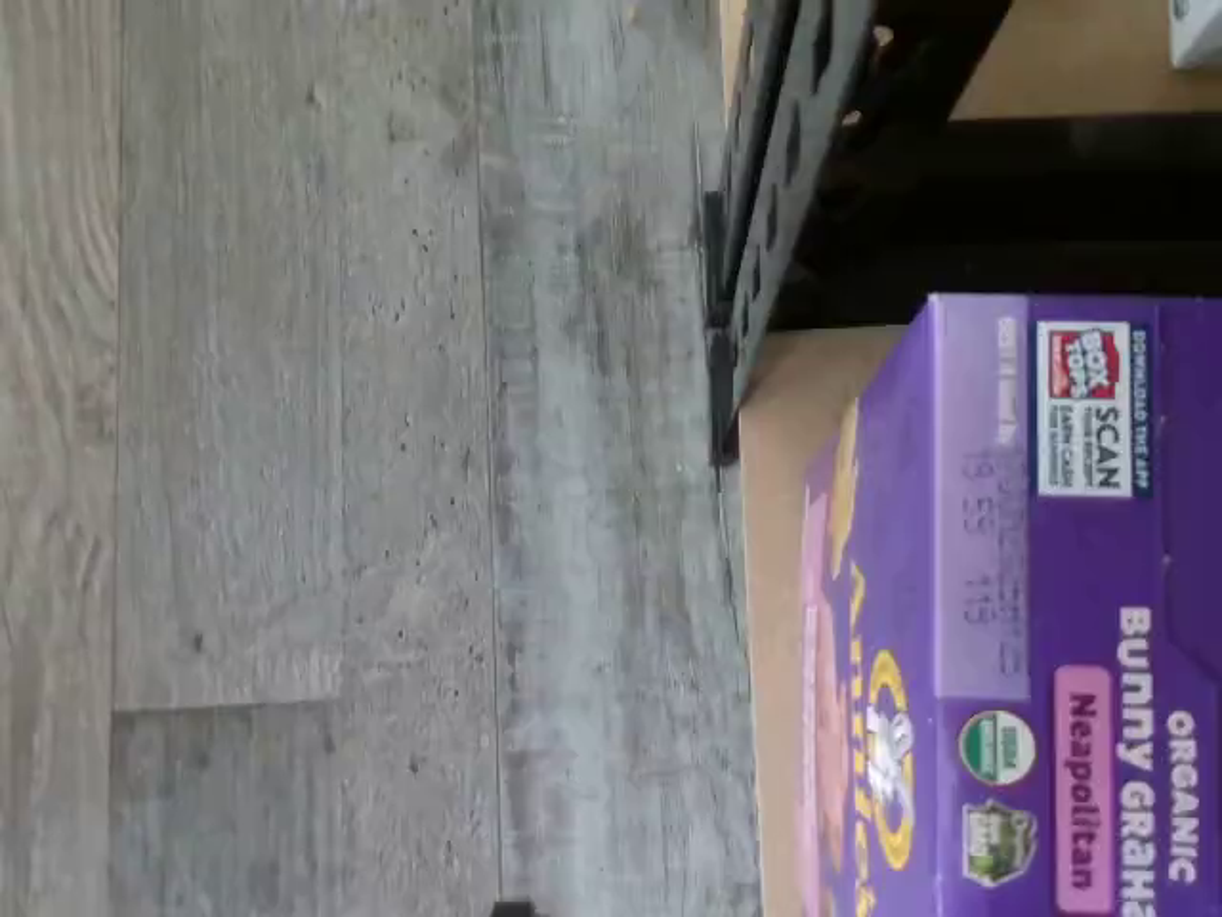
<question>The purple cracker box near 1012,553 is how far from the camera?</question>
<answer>approx. 15.9 centimetres</answer>
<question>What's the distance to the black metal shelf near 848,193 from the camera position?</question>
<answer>approx. 28.2 centimetres</answer>
